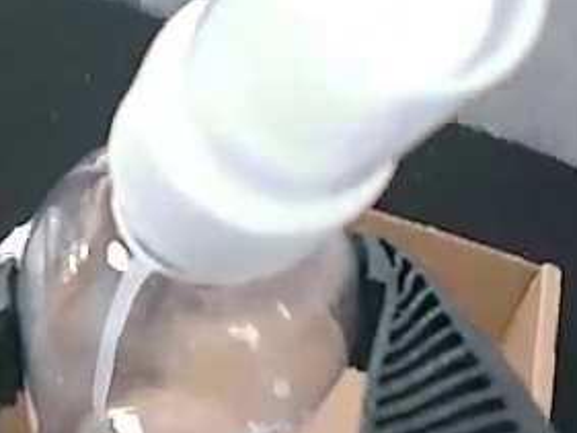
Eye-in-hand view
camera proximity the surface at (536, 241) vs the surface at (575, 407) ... surface at (575, 407)
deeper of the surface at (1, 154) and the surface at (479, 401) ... surface at (1, 154)
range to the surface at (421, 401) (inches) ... 3.9
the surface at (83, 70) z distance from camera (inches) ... 17.1
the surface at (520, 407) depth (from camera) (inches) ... 3.9
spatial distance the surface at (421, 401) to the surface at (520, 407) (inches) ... 0.4
